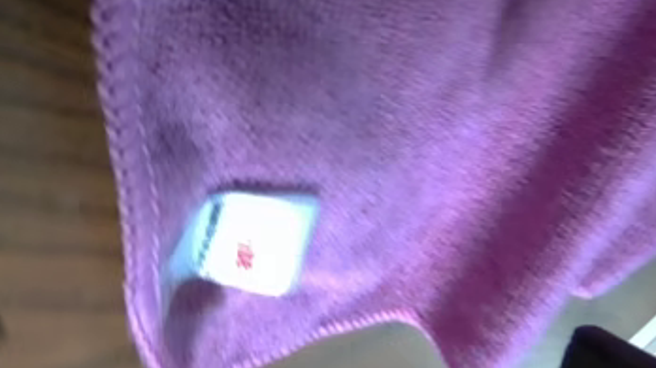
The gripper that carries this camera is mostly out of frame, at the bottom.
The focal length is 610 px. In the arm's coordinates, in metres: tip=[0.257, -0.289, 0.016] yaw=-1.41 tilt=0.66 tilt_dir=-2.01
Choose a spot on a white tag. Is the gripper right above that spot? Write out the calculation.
White tag: at (242, 248)
Where the gripper would land: (197, 265)
Error right in the picture ≈ 0.009 m
Error up in the picture ≈ 0.000 m
Picture right, in the arm's axes = (cos(yaw), sin(yaw)) = (cos(-1.41), sin(-1.41)) = (0.160, -0.987)
Picture up, in the arm's axes = (-sin(yaw), cos(yaw)) = (0.987, 0.160)
Move = error right · picture right + error up · picture up = 0.009 · (0.160, -0.987) + 0.000 · (0.987, 0.160) = (0.001, -0.009) m
Target = tip + move = (0.257, -0.289) + (0.001, -0.009) = (0.258, -0.298) m
Distance to move = √(0.001² + (-0.009)²) = 0.009 m
Lined up (within 0.02 m)? 0.009 < 0.02, so yes
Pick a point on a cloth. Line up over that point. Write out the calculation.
Cloth: at (475, 17)
Where the gripper would land: (197, 265)
Error right in the picture ≈ 0.061 m
Error up in the picture ≈ 0.028 m
Picture right, in the arm's axes = (cos(yaw), sin(yaw)) = (cos(-1.41), sin(-1.41)) = (0.160, -0.987)
Picture up, in the arm's axes = (-sin(yaw), cos(yaw)) = (0.987, 0.160)
Move = error right · picture right + error up · picture up = 0.061 · (0.160, -0.987) + 0.028 · (0.987, 0.160) = (0.037, -0.056) m
Target = tip + move = (0.257, -0.289) + (0.037, -0.056) = (0.294, -0.345) m
Distance to move = √(0.037² + (-0.056)²) = 0.067 m
Lined up to begin with (within 0.02 m)? 0.067 ≥ 0.02, so no
